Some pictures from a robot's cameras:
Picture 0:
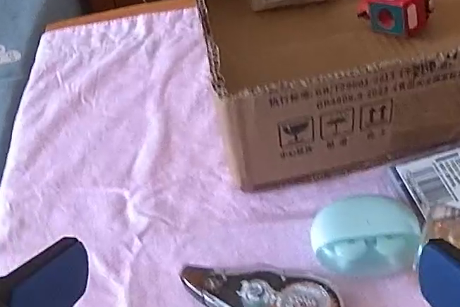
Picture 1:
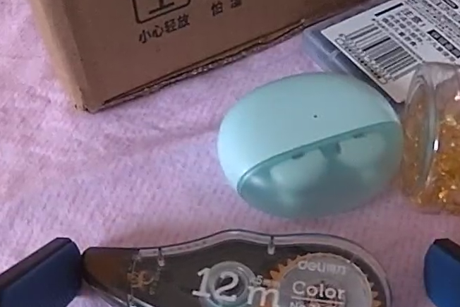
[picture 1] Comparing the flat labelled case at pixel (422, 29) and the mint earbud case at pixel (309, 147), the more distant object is the flat labelled case.
